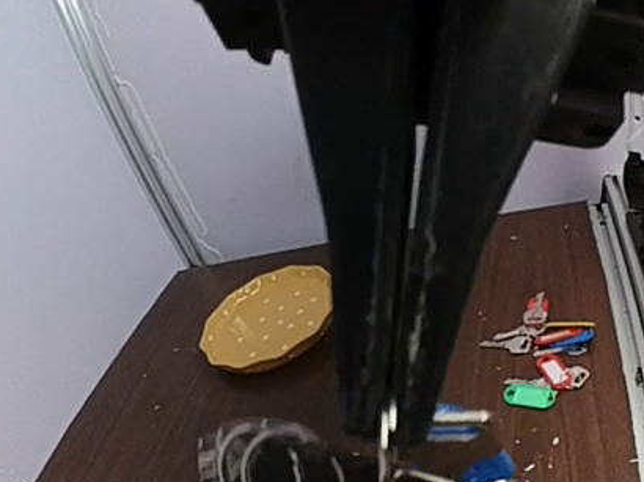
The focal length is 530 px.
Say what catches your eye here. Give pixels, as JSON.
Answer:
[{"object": "keyring", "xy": [528, 396]}]

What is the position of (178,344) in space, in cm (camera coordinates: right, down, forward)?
(-20.9, 14.5, 73.6)

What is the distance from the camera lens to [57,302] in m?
0.711

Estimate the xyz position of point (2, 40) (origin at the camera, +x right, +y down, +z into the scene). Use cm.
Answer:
(-48.7, -30.3, 66.5)

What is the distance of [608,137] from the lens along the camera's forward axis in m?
0.114

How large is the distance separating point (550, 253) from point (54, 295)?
67.8 cm

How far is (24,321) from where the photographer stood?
2.135 feet

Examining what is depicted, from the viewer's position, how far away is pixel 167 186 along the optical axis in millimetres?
929

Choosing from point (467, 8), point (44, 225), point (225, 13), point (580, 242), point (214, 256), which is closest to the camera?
point (467, 8)

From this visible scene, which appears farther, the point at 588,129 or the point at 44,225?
the point at 44,225

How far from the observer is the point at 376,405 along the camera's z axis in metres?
0.078

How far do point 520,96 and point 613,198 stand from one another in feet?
2.178

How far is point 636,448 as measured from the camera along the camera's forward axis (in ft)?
1.110

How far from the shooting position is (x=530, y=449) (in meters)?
0.382

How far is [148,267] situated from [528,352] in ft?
2.168

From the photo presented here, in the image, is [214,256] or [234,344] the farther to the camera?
[214,256]

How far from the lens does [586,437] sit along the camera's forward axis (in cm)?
36.9

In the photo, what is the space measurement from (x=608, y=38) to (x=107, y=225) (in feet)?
2.772
